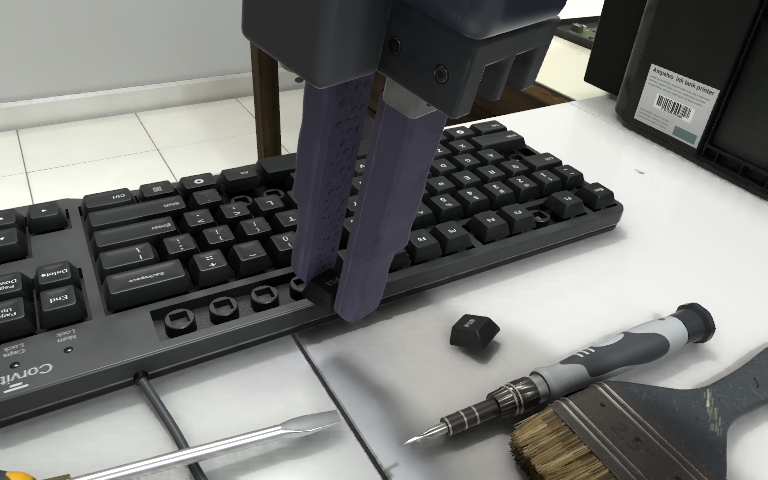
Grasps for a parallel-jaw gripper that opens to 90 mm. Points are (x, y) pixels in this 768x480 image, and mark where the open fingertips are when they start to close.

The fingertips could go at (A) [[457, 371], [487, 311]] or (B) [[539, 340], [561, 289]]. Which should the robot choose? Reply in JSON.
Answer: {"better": "A", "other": "misses"}

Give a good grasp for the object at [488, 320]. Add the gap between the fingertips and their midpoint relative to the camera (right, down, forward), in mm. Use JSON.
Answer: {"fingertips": [[435, 318], [512, 358]], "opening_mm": 41, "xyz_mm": [41, 46, 271]}

